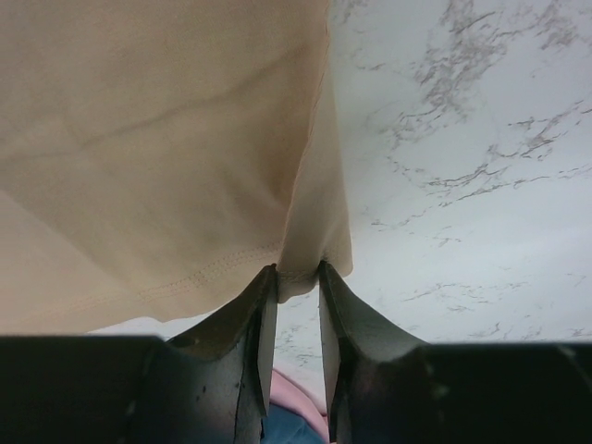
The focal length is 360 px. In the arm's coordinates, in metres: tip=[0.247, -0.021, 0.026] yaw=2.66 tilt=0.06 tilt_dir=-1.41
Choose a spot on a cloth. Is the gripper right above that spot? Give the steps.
Cloth: pixel (171, 162)
Spot straight below the gripper: (297, 265)
Offset right in the picture ≈ -0.046 m
Offset up in the picture ≈ 0.041 m
Picture right, in the arm's axes = (cos(yaw), sin(yaw)) = (cos(2.66), sin(2.66)) = (-0.886, 0.463)
Picture up, in the arm's axes = (-sin(yaw), cos(yaw)) = (-0.463, -0.886)
Move = offset right × picture right + offset up × picture up = -0.046 × (-0.886, 0.463) + 0.041 × (-0.463, -0.886) = (0.022, -0.058) m
New position = tip + move = (0.247, -0.021) + (0.022, -0.058) = (0.269, -0.079) m
Distance to move = √(0.022² + (-0.058)²) = 0.062 m
Lined up (within 0.02 m)? 0.062 ≥ 0.02, so no
